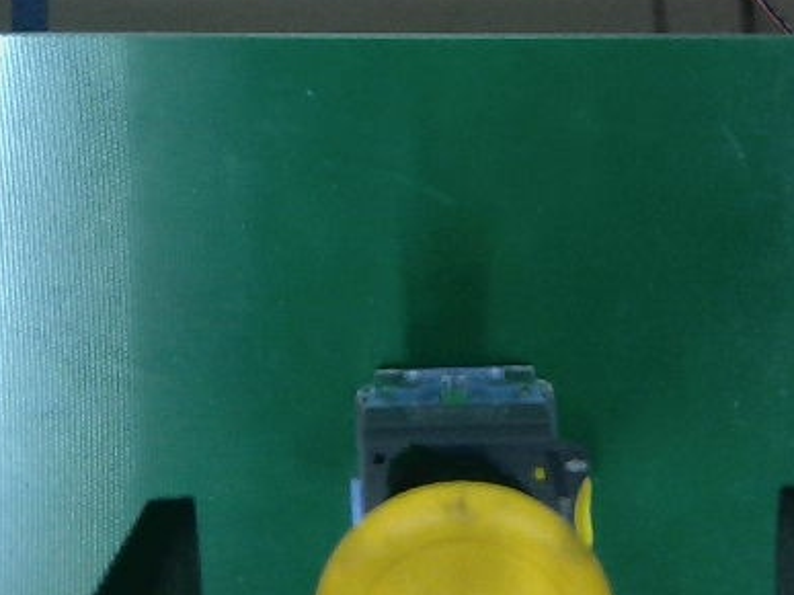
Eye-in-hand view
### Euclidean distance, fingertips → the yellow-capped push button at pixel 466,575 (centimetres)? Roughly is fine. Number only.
2

